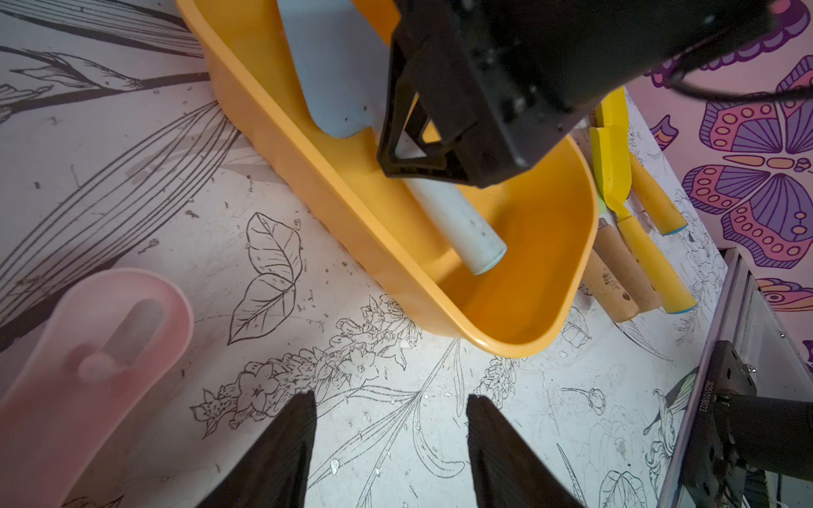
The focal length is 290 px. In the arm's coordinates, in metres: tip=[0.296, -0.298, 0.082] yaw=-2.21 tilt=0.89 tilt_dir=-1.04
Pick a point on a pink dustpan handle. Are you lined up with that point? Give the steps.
Pink dustpan handle: pixel (88, 360)
Where the gripper would land if it went straight down: (337, 389)
Gap right in the image ≈ -0.093 m
Gap up in the image ≈ 0.016 m
Image right, in the arm's axes = (cos(yaw), sin(yaw)) = (cos(-2.21), sin(-2.21)) = (-0.597, -0.803)
Image up, in the arm's axes = (-sin(yaw), cos(yaw)) = (0.803, -0.597)
Move = gap right · image right + gap up · image up = -0.093 · (-0.597, -0.803) + 0.016 · (0.803, -0.597) = (0.068, 0.065) m
Goal = tip + move = (0.296, -0.298) + (0.068, 0.065) = (0.364, -0.233) m
Length of the move = √(0.068² + 0.065²) = 0.094 m
Lined up (within 0.02 m)? 0.094 ≥ 0.02, so no
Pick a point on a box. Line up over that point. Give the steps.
Box: pixel (527, 272)
Where the gripper would land if it went straight down: (337, 389)
Gap right in the image ≈ 0.117 m
Gap up in the image ≈ 0.065 m
Image right, in the arm's axes = (cos(yaw), sin(yaw)) = (cos(-2.21), sin(-2.21)) = (-0.597, -0.803)
Image up, in the arm's axes = (-sin(yaw), cos(yaw)) = (0.803, -0.597)
Move = gap right · image right + gap up · image up = 0.117 · (-0.597, -0.803) + 0.065 · (0.803, -0.597) = (-0.018, -0.133) m
Goal = tip + move = (0.296, -0.298) + (-0.018, -0.133) = (0.278, -0.431) m
Length of the move = √((-0.018)² + (-0.133)²) = 0.134 m
Lined up already (within 0.02 m)? 0.134 ≥ 0.02, so no
